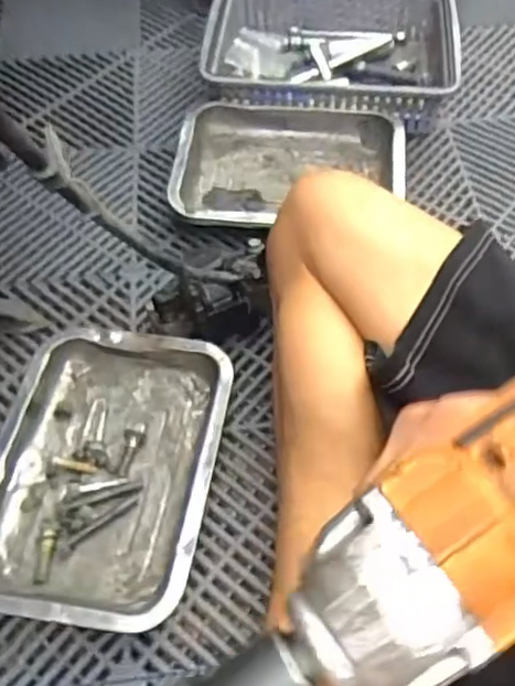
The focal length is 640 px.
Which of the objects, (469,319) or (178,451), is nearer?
(469,319)

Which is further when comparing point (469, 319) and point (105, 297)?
point (105, 297)

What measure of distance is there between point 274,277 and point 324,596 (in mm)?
409

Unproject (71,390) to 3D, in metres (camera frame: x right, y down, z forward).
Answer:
(-0.177, 0.046, 0.631)

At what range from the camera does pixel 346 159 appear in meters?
0.770

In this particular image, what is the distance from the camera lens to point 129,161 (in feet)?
2.652

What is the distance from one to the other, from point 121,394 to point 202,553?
172 mm

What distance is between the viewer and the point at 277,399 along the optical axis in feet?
1.827

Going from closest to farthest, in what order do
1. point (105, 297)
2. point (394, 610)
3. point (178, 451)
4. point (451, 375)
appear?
point (394, 610) → point (451, 375) → point (178, 451) → point (105, 297)

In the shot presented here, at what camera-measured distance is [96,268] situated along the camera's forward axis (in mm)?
716

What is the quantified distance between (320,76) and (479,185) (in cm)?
25.8

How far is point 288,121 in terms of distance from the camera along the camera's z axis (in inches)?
30.31

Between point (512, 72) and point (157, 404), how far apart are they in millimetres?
659

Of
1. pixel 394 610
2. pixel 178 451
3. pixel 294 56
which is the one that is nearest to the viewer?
pixel 394 610

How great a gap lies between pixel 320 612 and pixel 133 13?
99.2cm

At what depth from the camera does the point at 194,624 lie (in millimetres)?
509

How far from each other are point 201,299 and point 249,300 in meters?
0.046

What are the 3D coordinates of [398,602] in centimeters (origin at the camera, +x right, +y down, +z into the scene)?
(3.8, 6.9, 16.9)

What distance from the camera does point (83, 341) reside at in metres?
0.640

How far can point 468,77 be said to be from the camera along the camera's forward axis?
846 mm

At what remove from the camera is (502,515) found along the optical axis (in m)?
0.173

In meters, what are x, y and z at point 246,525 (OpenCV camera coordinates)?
(-0.008, 0.157, 0.554)

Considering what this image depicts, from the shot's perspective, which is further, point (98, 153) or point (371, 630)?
point (98, 153)
